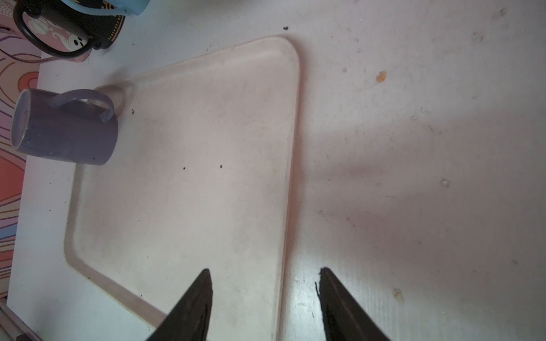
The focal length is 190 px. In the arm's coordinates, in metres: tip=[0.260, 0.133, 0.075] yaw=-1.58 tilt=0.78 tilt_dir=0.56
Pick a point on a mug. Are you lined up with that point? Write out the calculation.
Mug: pixel (63, 128)
Spot straight below the gripper: (297, 251)
Gap right in the image ≈ -0.279 m
Gap up in the image ≈ 0.123 m
Image right, in the arm's axes = (cos(yaw), sin(yaw)) = (cos(-1.58), sin(-1.58)) = (-0.009, -1.000)
Image up, in the arm's axes = (-sin(yaw), cos(yaw)) = (1.000, -0.009)
Move = gap right · image right + gap up · image up = -0.279 · (-0.009, -1.000) + 0.123 · (1.000, -0.009) = (0.126, 0.278) m
New position = tip + move = (0.260, 0.133) + (0.126, 0.278) = (0.386, 0.411) m
Length of the move = √(0.126² + 0.278²) = 0.305 m
Lined up (within 0.02 m)? 0.305 ≥ 0.02, so no
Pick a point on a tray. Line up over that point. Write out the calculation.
Tray: pixel (182, 206)
Spot straight below the gripper: (297, 251)
Gap right in the image ≈ -0.126 m
Gap up in the image ≈ 0.032 m
Image right, in the arm's axes = (cos(yaw), sin(yaw)) = (cos(-1.58), sin(-1.58)) = (-0.009, -1.000)
Image up, in the arm's axes = (-sin(yaw), cos(yaw)) = (1.000, -0.009)
Move = gap right · image right + gap up · image up = -0.126 · (-0.009, -1.000) + 0.032 · (1.000, -0.009) = (0.033, 0.126) m
New position = tip + move = (0.260, 0.133) + (0.033, 0.126) = (0.293, 0.259) m
Length of the move = √(0.033² + 0.126²) = 0.130 m
Lined up already (within 0.02 m)? 0.130 ≥ 0.02, so no
